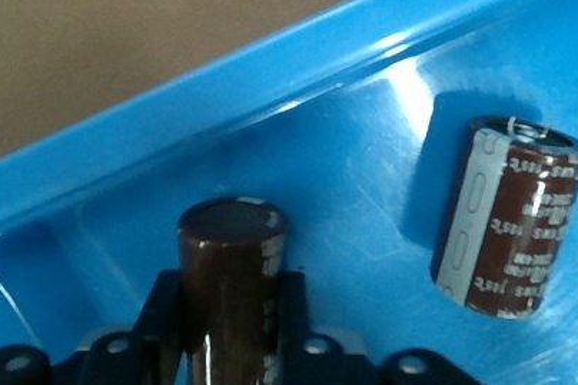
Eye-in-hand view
At full length, the dark brown cylindrical capacitor at (510,211) measures close to 51 mm.
The range from the camera to the dark brown cylindrical capacitor at (510,211) is 134 mm.
